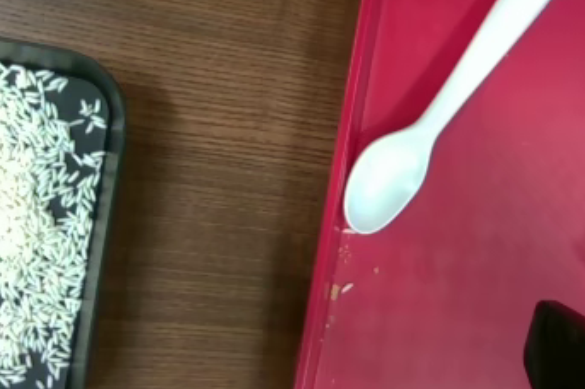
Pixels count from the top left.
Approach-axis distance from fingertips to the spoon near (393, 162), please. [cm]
Approximately 16 centimeters
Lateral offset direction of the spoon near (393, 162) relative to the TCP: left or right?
Right
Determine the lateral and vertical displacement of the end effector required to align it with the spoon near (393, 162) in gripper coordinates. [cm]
6 centimeters right, then 5 centimeters down
